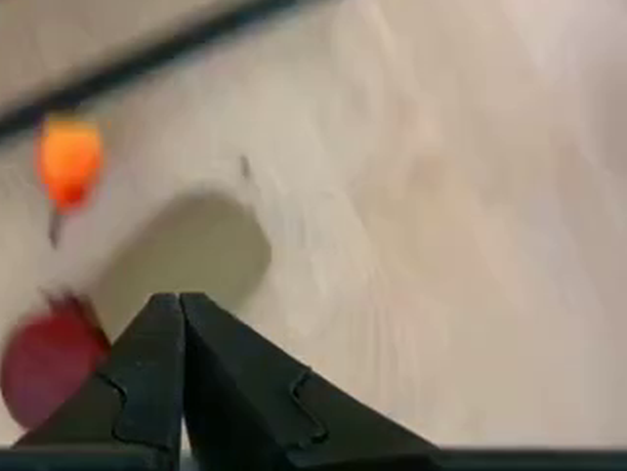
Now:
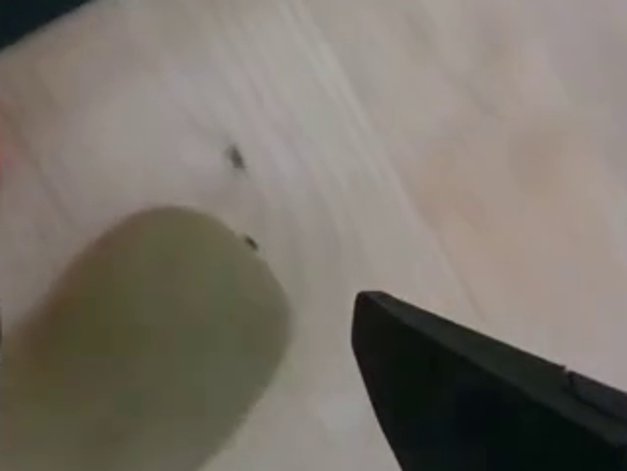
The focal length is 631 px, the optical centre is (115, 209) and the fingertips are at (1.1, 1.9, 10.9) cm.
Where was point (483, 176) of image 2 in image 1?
[394, 189]
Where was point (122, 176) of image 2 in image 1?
[177, 172]
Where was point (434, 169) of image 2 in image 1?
[364, 183]
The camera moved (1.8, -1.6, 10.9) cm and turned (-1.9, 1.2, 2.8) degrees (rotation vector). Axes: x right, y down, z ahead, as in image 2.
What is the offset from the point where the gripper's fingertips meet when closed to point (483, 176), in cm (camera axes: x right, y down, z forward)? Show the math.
Match in image 1: (394, 189)
Lens distortion: small
Corrected for the turn = (394, 189) rotated by (1.9, -1.2, -2.8) degrees = (377, 155)
Parallax in x = 377 - 483 = -106 px
Pixels from centre = 377 - 115 = 262 px
Depth = (focal length * move right - pixels from centre * move ahead) / parallax = (631 * 1.8 - 262 * 10.9) / (-106) = (1135.8 - 2855.8) / (-106) = -1720 / (-106) = 16.2 cm
Right of the camera: about 9.6 cm
Down from the camera: about -0.9 cm
Offset = (right, down, depth) - fingertips = (9.6, -0.9, 16.2) - (1.1, 1.9, 10.9) = (8.5, -2.8, 5.3) cm
Between the fingers? no
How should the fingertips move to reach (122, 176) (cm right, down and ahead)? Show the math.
Match in image 1: (177, 172)
Lens distortion: small
Corrected for the turn = (177, 172) rotated by (1.9, -1.2, -2.8) degrees = (161, 148)
Parallax in x = 161 - 122 = 39 px
Pixels from centre = 161 - 115 = 46 px
Depth = (focal length * move right - pixels from centre * move ahead) / parallax = (631 * 1.8 - 46 * 10.9) / 39 = (1135.8 - 501.4) / 39 = 634.4 / 39 = 16.3 cm
Right of the camera = (x - centre x) * depth / focal length = (122 - 115) * 16.3 / 631 = 0.2 cm
Down from the camera = (y - centre y) * depth / focal length = (176 - 209) * 16.3 / 631 = -0.9 cm
Offset = (right, down, depth) - fingertips = (0.2, -0.9, 16.3) - (1.1, 1.9, 10.9) = (-0.9, -2.8, 5.4) cm
Between the fingers? no
